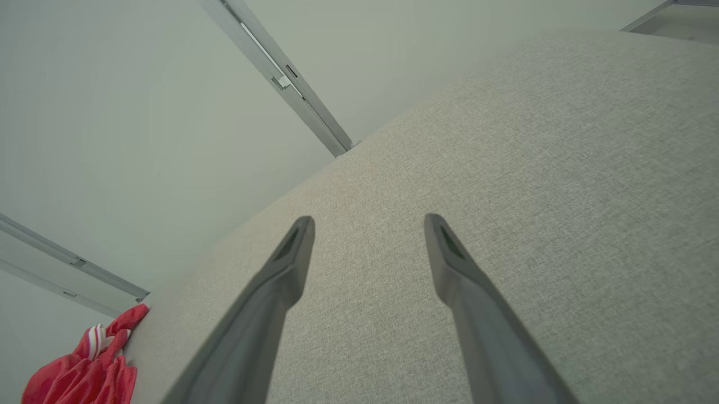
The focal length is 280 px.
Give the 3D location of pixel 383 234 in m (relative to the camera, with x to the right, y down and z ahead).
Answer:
(0.025, 0.033, 0.271)

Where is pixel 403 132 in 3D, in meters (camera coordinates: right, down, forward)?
(0.062, -0.095, 0.382)

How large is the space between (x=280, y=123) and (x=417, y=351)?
2.181 feet

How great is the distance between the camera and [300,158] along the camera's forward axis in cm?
78.8

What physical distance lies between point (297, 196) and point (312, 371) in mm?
280

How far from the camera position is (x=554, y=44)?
315mm

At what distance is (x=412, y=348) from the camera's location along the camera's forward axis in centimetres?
19.2

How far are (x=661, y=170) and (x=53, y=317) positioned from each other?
4.390 ft

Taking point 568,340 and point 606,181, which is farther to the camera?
point 606,181

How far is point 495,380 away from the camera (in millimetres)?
58

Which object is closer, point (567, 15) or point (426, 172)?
point (426, 172)

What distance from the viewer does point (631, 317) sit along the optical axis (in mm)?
140

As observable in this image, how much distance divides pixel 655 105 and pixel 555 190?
0.329 ft

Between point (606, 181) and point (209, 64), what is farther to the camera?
point (209, 64)

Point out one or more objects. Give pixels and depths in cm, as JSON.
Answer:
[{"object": "garment", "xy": [90, 370], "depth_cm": 36.9}]

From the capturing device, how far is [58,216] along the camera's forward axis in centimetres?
79.0

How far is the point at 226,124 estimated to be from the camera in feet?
2.331

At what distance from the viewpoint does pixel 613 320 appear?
143 mm
